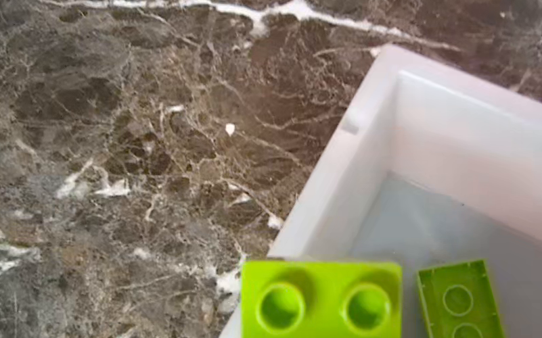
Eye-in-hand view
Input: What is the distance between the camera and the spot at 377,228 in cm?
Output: 22.2
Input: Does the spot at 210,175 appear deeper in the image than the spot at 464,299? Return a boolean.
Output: True
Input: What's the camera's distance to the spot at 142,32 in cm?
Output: 31.0
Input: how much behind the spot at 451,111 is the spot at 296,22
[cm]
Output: 12.2
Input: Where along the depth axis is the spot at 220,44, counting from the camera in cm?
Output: 29.3
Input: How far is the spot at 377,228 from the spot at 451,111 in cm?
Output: 7.4
